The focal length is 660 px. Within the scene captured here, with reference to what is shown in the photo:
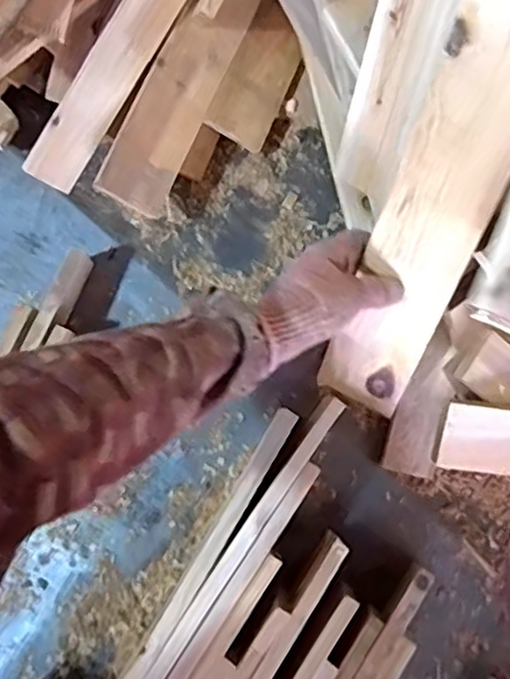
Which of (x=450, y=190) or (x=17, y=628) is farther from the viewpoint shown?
(x=17, y=628)

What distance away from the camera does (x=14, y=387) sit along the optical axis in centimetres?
37.8

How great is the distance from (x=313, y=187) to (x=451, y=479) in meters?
0.33

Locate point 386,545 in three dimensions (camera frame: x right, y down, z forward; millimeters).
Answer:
(124, 193, 651)

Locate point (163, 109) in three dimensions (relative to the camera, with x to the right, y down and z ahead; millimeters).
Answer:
(-92, -230, 633)

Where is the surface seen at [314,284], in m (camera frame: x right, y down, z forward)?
(0.047, -0.045, 0.516)

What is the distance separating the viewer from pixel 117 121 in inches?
24.90

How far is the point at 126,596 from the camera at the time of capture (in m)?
0.65

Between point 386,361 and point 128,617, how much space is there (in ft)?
1.11

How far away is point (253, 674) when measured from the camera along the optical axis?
0.57m

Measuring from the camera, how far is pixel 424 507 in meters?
0.66

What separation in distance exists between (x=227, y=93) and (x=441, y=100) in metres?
0.27

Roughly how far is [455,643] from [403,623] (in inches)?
4.10

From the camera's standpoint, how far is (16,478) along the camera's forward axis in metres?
0.36

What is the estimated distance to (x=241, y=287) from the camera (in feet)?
2.23

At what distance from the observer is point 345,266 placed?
1.807 feet

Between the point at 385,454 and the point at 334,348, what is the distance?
0.380 feet

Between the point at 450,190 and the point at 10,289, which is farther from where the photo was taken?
the point at 10,289

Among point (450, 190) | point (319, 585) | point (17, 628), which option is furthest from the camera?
point (17, 628)

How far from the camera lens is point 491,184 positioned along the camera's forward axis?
480 mm

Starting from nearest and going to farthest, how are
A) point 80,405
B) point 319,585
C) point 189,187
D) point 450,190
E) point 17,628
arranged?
point 80,405
point 450,190
point 319,585
point 17,628
point 189,187

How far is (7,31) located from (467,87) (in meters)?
0.40
